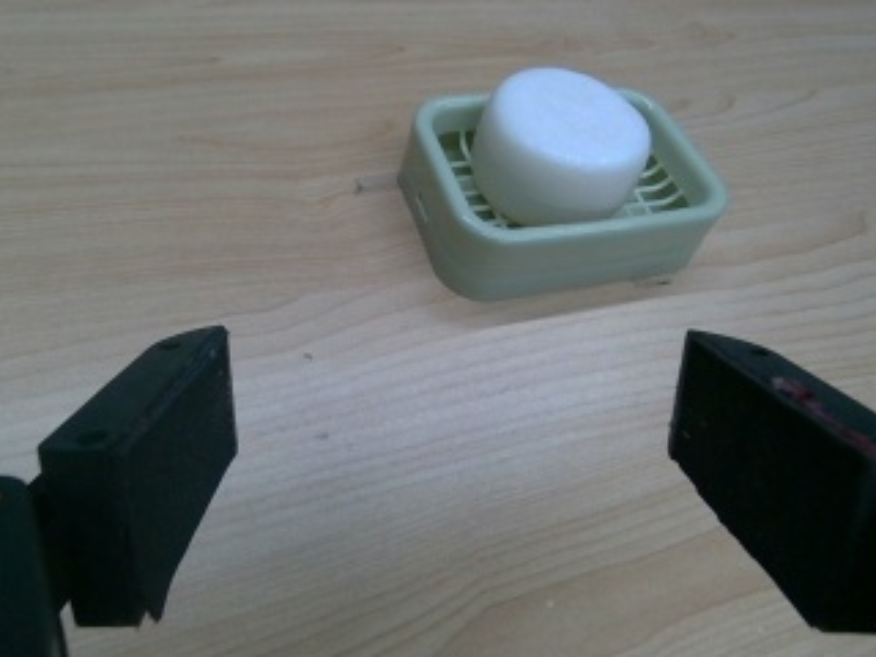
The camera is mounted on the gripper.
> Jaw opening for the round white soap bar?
6.5 centimetres
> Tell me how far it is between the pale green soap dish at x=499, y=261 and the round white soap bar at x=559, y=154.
4.3 centimetres
